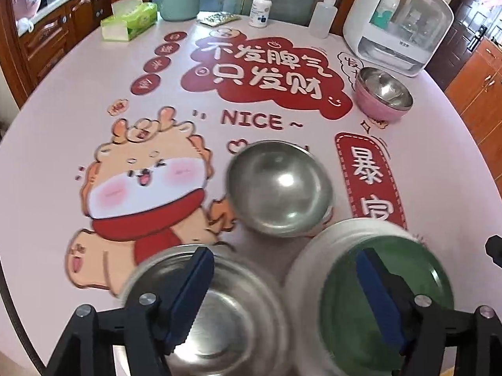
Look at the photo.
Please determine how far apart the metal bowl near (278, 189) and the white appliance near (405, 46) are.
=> 57.3cm
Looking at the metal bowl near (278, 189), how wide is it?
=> 10.9cm
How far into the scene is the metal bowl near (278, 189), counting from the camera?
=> 26.4cm
